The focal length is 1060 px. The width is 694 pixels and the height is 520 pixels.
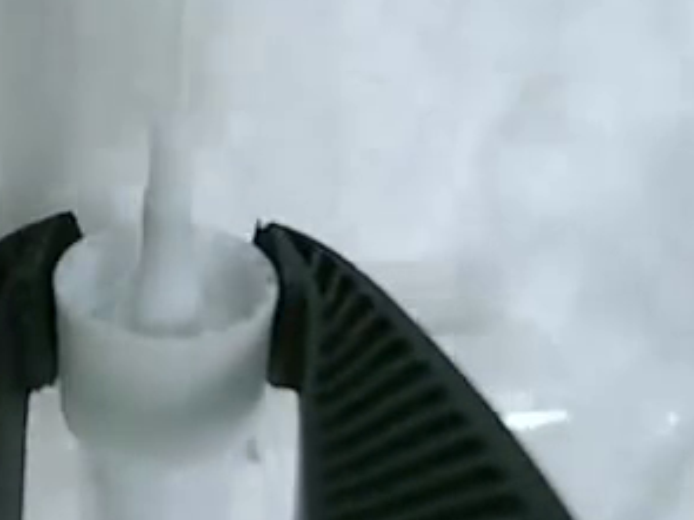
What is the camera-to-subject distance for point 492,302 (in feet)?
0.541

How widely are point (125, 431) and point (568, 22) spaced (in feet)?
0.263

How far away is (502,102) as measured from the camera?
0.152 metres

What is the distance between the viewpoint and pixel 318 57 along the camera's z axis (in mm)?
146

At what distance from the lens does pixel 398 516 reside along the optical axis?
0.095 meters

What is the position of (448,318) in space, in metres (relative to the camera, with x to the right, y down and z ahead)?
(0.015, 0.009, 0.165)

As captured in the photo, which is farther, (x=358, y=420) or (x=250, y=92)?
(x=250, y=92)

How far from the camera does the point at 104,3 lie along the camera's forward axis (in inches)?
5.45

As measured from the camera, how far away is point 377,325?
0.120 m

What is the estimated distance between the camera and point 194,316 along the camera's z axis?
12.5 cm

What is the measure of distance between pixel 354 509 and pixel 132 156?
71mm

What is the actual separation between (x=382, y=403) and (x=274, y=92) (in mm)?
56

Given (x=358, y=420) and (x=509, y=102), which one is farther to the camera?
(x=509, y=102)

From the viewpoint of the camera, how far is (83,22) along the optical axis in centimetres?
13.9

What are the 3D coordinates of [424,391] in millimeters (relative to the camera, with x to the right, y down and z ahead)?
(8, 13, 110)

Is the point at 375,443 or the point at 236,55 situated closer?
the point at 375,443

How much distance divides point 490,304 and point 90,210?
0.202 feet

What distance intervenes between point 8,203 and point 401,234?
0.189 ft

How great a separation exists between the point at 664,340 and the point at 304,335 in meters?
0.073

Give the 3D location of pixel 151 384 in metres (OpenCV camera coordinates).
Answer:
(-0.022, 0.014, 0.121)

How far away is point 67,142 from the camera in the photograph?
0.480 feet
